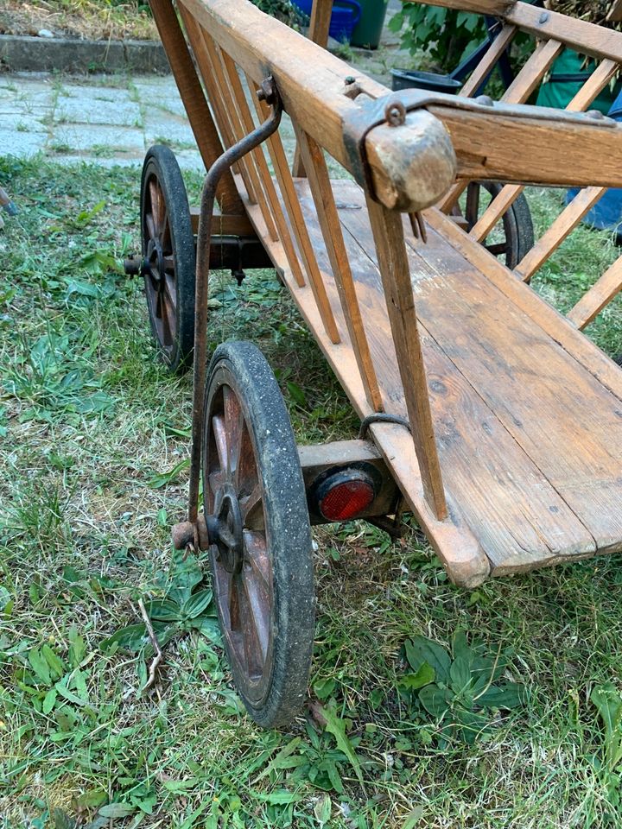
Q: Could you check which is nearer to the camera, the wooden wheel spoke @ x=249, y=629 or the black rubber tire @ x=276, y=526?
A: the black rubber tire
Q: what depth is the wheel rim @ x=247, y=538 at
A rough figure will do.
A: 103 centimetres
Q: How far does the camera sit from the wooden plank @ x=407, y=346? A rough figure will do.
A: 81 centimetres
Q: From this vantage point, how far off is the surface at x=520, y=500? A rough figure will do.
A: 98 centimetres
Q: What's the 3D distance the black rubber tire @ x=276, y=526 to the wooden wheel spoke @ x=249, y=629? A rough figure will do.
A: 20 centimetres
Q: I'm trying to figure out how much farther back the surface at x=153, y=509 is than the rusty metal rod @ x=202, y=274. Any idea? A rough figure will do.
A: 37 centimetres
Q: Find the depth of the surface at x=445, y=339. A rough figure will do.
A: 121 centimetres
